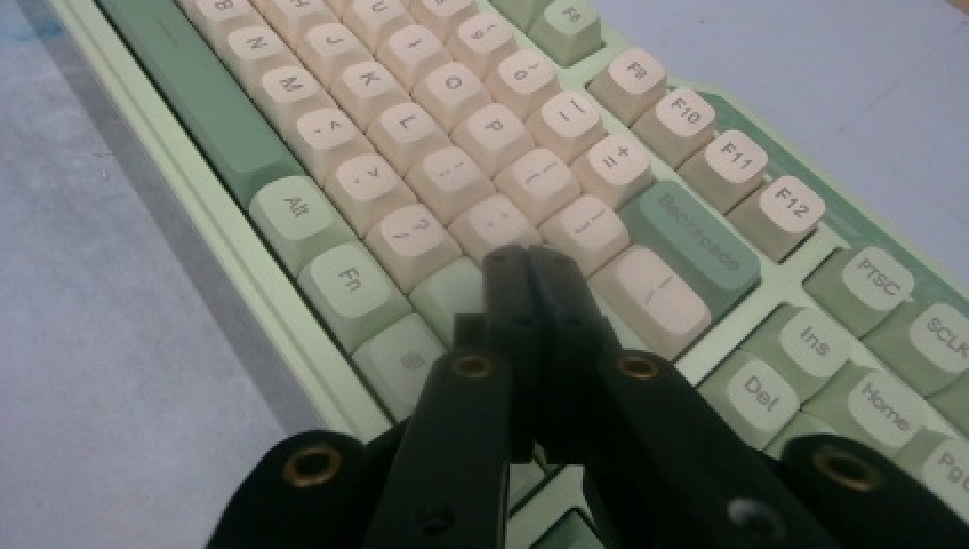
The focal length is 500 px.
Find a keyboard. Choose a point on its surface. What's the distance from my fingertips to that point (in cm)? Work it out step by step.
Where the fingertips would meet: at (522, 303), depth ≈ 11.2 cm
Keyboard: at (382, 138), depth ≈ 13.2 cm
Ahead = object depth − fingertip depth = 13.2 − 11.2 = 2.0 cm
Right of the fingertips ≈ -3.6 cm
Down from the fingertips ≈ -4.3 cm
Distance = √(ahead² + right² + down²) = √(2.0² + (-3.6)² + (-4.3)²) = 6.0 cm
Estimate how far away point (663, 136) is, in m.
0.14
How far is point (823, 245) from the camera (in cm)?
13.6
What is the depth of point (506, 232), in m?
0.12
